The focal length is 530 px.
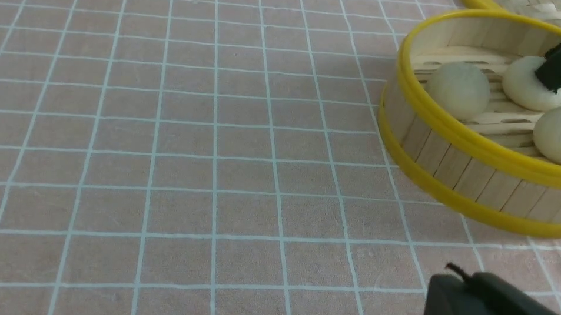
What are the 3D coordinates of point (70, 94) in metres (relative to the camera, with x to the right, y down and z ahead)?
(-0.179, -0.054, 0.450)

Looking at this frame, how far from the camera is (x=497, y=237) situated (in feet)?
1.341

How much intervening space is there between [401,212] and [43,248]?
258mm

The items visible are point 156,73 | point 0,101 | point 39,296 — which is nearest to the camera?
point 39,296

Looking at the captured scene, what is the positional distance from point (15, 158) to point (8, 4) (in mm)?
223

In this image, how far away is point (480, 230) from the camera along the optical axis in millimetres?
411

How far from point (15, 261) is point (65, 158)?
9.4 centimetres

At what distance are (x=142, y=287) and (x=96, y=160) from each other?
0.119m

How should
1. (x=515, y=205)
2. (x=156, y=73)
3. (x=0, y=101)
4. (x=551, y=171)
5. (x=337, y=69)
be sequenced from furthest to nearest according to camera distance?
1. (x=337, y=69)
2. (x=156, y=73)
3. (x=0, y=101)
4. (x=515, y=205)
5. (x=551, y=171)

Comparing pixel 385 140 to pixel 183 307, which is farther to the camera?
pixel 385 140

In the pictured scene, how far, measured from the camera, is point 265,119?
466 millimetres

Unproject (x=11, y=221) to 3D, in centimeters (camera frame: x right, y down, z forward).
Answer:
(-18.2, 4.3, 35.2)

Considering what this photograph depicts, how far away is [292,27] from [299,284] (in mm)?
316

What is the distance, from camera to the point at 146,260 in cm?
34.7

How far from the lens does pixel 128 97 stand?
0.458m

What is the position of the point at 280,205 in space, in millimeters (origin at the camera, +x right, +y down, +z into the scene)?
(0, 36, 397)

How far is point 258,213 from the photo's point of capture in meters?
0.389

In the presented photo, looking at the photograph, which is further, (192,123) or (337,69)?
(337,69)

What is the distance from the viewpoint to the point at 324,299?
347 mm

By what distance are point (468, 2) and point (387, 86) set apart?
259 mm

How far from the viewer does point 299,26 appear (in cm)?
58.2

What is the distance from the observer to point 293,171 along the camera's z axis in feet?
1.396

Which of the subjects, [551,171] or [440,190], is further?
[440,190]
